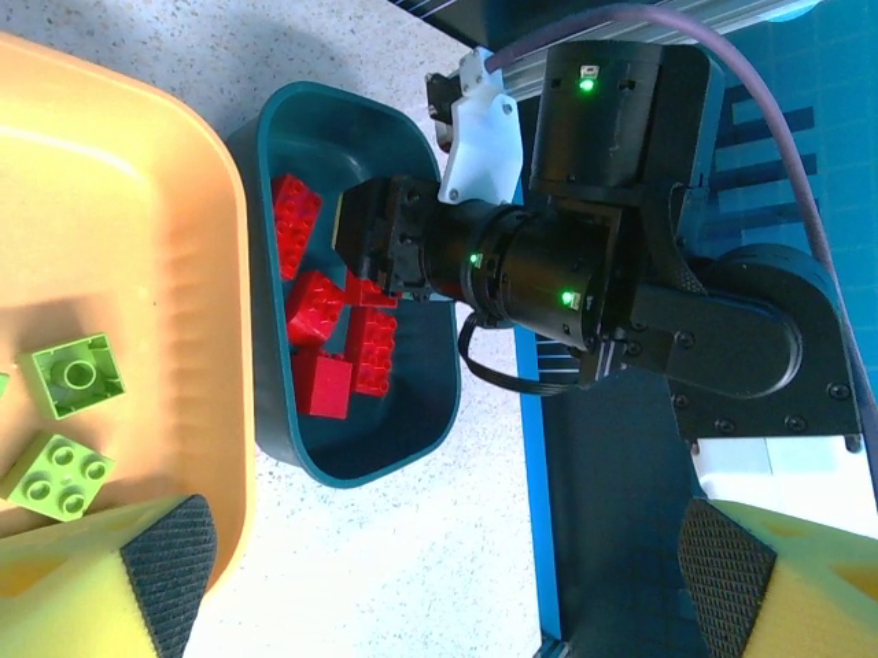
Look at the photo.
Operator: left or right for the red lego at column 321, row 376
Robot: left
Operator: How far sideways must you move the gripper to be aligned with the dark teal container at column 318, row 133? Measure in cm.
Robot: left 9.2
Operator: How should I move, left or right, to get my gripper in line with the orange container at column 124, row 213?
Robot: left
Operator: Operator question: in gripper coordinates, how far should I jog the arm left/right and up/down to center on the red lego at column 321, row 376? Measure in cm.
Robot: left 8.2 / down 11.3
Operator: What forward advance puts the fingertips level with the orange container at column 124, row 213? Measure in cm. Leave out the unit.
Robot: 21.0
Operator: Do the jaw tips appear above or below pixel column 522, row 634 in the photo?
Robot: above
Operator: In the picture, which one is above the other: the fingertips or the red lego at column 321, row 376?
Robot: the red lego at column 321, row 376
